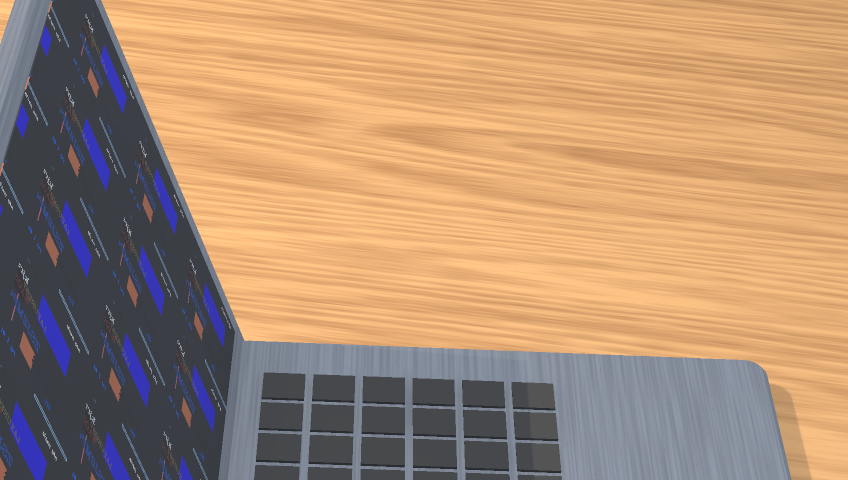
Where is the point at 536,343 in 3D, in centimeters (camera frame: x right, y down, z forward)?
(4.5, 4.2, 90.4)

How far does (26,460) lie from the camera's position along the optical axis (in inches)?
23.74

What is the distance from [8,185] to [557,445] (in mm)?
264

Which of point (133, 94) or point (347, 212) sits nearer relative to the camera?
point (133, 94)

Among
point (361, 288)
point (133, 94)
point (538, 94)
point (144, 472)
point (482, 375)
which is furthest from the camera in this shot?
point (538, 94)

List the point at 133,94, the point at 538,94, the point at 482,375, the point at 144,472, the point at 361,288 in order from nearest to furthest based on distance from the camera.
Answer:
the point at 144,472 < the point at 133,94 < the point at 482,375 < the point at 361,288 < the point at 538,94

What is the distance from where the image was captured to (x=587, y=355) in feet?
2.88

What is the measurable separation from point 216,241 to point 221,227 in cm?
1.1

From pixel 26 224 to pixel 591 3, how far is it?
1.861 ft

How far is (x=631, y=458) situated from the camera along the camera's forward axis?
823 mm

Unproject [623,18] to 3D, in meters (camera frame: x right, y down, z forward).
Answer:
(0.103, -0.115, 1.156)

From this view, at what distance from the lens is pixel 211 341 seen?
32.47 inches

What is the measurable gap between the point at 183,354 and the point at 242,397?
6.4 cm

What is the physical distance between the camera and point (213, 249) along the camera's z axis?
95.0 centimetres

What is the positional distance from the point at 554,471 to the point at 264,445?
10.6 centimetres

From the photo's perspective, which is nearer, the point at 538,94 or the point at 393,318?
the point at 393,318

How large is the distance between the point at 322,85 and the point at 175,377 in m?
0.34

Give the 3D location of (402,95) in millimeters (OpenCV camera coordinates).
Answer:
(-10, -69, 1073)

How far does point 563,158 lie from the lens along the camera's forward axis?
1.03 metres

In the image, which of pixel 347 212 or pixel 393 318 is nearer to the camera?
pixel 393 318

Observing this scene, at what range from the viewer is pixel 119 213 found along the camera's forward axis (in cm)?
74.9

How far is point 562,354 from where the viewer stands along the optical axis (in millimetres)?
877

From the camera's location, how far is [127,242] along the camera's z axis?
2.461 ft
